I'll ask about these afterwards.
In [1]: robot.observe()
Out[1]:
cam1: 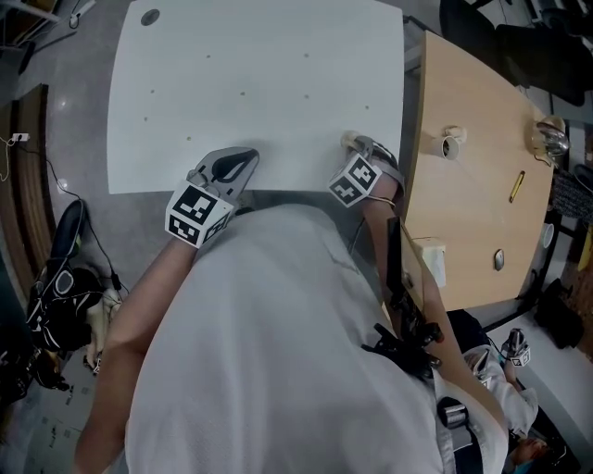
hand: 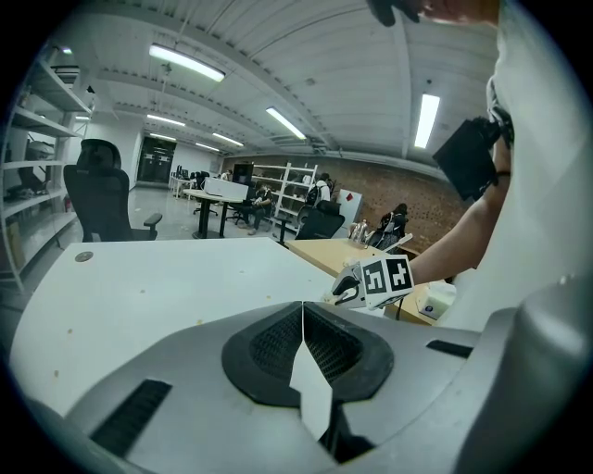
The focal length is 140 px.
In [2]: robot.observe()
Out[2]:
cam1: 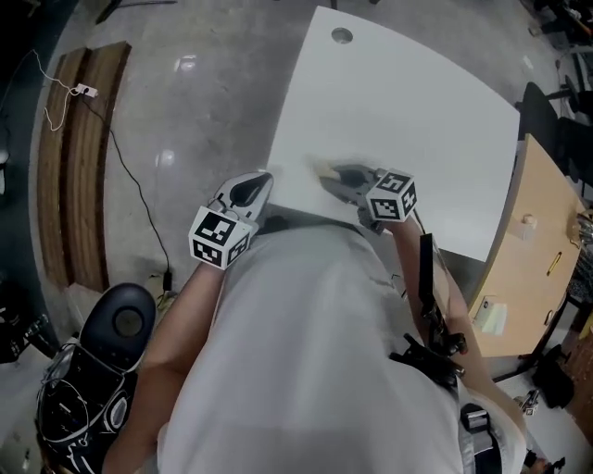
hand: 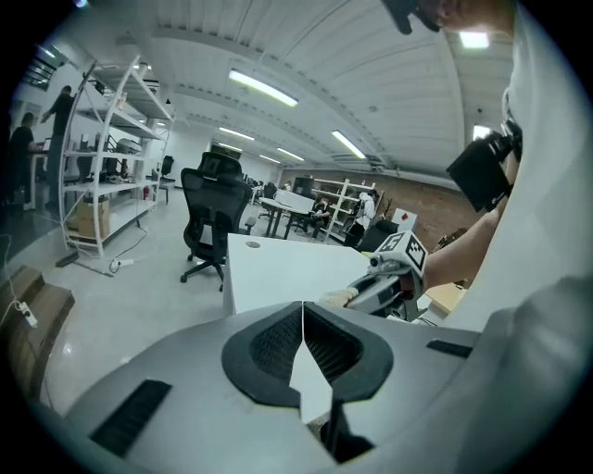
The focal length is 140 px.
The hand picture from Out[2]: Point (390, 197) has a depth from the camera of 3.51 meters.
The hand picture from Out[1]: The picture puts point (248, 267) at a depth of 0.40 meters.
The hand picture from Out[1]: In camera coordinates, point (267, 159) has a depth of 5.02 meters.
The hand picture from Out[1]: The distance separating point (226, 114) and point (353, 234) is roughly 4.16 meters.
